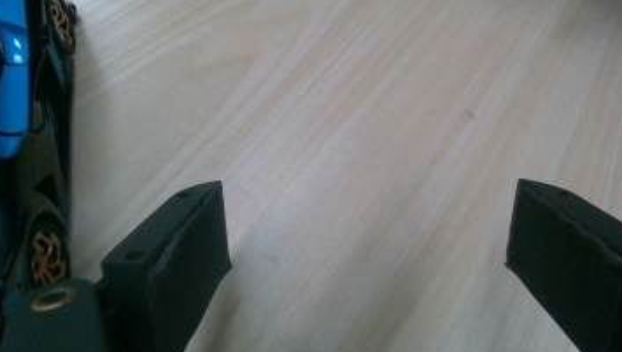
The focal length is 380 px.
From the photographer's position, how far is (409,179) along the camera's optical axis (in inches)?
5.43

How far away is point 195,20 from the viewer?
0.165 meters

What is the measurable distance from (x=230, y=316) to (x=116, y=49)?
0.367ft

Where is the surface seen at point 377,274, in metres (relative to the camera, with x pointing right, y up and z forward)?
(0.021, -0.031, 0.120)

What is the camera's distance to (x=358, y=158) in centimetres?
14.0

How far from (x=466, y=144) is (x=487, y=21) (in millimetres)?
83

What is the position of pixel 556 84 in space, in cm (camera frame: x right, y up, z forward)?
(11.6, 4.3, 17.2)

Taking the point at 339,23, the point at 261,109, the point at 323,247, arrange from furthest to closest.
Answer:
1. the point at 339,23
2. the point at 261,109
3. the point at 323,247

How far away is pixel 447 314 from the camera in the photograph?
0.381 feet

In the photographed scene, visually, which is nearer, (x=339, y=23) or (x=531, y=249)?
(x=531, y=249)

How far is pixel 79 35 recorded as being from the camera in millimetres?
153

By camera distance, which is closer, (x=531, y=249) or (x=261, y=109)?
(x=531, y=249)

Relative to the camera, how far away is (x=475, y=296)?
11.9 centimetres

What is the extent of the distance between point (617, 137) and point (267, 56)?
0.517 ft

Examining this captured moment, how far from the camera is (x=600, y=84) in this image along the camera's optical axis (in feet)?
0.579

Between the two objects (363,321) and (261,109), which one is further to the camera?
(261,109)

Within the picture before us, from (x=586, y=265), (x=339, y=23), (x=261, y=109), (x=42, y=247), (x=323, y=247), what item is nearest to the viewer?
(x=586, y=265)

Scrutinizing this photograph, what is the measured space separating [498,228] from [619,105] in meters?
0.102

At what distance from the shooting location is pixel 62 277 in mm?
107

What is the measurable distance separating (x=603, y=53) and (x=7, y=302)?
10.09 inches

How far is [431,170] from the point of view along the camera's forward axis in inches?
5.55

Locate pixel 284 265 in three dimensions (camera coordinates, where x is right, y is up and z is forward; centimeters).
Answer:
(-0.8, -2.8, 11.9)

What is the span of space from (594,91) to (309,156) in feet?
0.473
